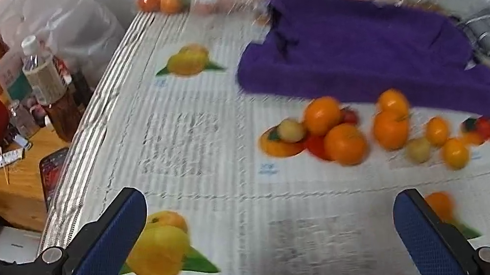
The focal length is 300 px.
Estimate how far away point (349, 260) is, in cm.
21.0
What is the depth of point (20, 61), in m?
0.48
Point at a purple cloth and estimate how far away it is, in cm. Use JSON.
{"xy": [349, 50], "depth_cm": 41.2}
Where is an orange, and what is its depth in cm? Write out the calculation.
Pixel: (390, 127)
Edge pixels: (390, 110), (390, 150)
Size in pixels = 150 - 110 = 40 px
Actual size ≈ 4.0 cm
Depth = focal length × actual size / size in pixels = 300 × 4.0 / 40 = 30.0 cm
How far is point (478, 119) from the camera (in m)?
0.33
